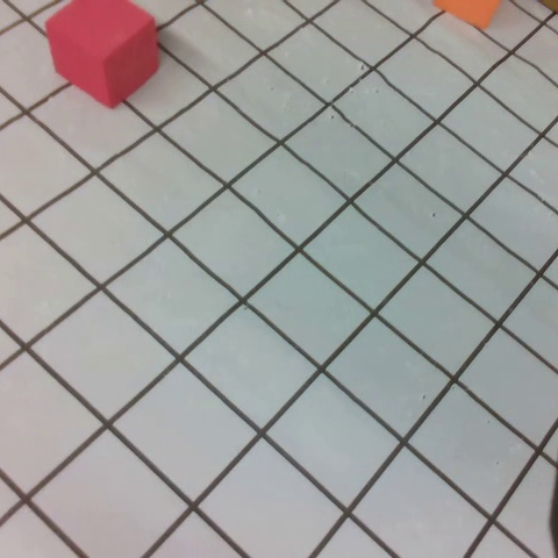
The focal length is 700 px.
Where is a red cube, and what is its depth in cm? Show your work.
Pixel: (102, 48)
Opposite edges: (51, 54), (158, 54)
Apparent span = 158 − 51 = 107 px
Physical span ≈ 5.0 cm
Distance = focal length × physical span ÷ apparent span = 700 × 5.0 ÷ 107 = 32.7 cm
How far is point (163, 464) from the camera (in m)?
0.288
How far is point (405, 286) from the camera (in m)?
0.345
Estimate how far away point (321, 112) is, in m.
0.381
